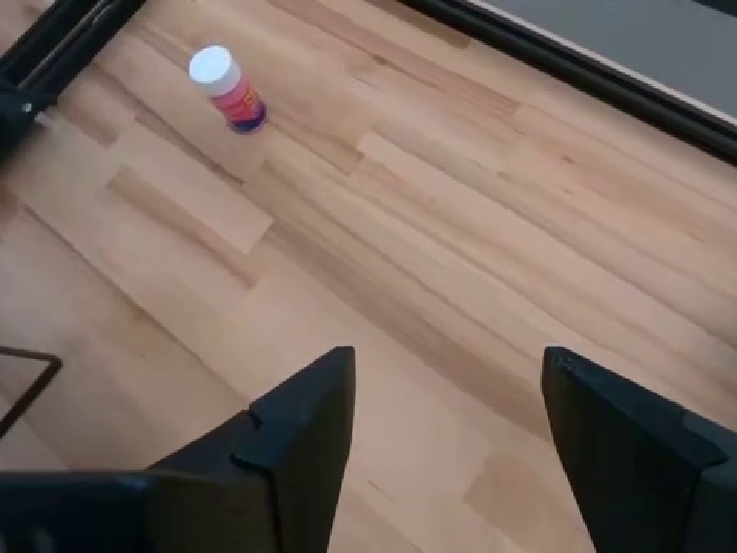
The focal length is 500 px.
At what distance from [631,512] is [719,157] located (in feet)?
1.395

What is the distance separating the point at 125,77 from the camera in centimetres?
55.8

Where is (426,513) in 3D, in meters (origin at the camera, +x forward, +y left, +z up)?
(0.363, -0.043, -0.175)

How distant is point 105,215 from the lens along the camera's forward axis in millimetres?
509

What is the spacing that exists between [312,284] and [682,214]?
1.019ft

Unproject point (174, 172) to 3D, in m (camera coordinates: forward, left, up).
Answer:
(0.506, 0.189, 0.102)

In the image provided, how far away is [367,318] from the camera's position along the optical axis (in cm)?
41.6

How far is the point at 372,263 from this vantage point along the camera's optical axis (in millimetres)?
430

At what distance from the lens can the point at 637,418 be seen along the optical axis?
0.226ft

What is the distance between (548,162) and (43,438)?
1.641ft

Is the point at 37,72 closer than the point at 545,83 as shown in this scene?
No

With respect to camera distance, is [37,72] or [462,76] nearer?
[462,76]

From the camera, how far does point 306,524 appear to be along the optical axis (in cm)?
7.2

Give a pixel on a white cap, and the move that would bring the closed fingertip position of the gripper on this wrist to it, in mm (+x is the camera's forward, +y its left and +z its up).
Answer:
(229, 86), offset (331, 138, 182)

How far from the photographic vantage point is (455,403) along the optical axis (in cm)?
38.0

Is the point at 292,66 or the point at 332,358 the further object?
the point at 292,66

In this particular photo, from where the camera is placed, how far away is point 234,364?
432mm

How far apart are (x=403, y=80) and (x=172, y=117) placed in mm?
239
